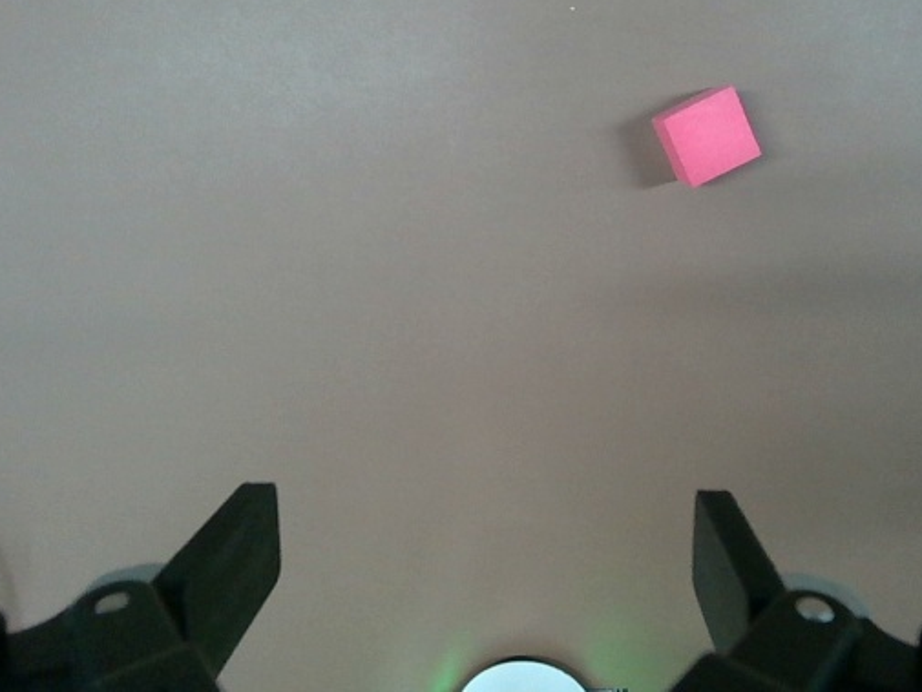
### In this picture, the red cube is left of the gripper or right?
Right.

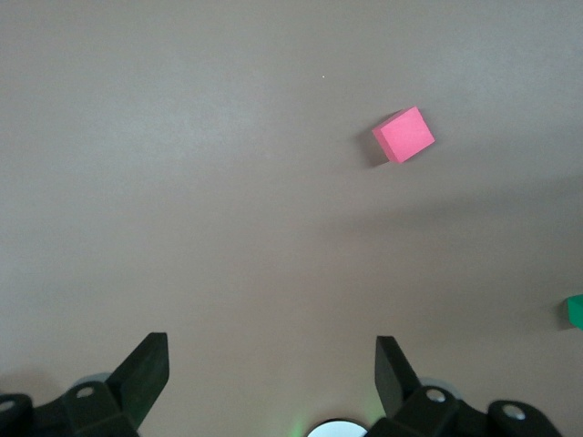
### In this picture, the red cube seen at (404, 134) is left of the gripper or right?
Right.

